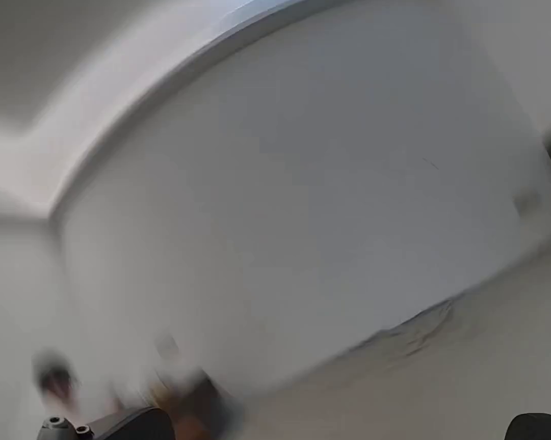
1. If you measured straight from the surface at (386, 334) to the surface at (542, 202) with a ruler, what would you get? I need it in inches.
Roughly 41.9 in in a straight line.
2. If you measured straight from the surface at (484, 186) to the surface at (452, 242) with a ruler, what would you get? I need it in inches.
Roughly 13.3 in in a straight line.
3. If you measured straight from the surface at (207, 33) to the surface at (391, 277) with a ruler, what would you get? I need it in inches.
Roughly 73.2 in in a straight line.
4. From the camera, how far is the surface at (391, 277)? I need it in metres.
Roughly 1.257 m from the viewpoint.
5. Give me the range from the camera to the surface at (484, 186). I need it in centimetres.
It's roughly 115.2 cm from the lens.
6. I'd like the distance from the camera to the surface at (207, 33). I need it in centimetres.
The camera is 166.8 cm from the surface at (207, 33).
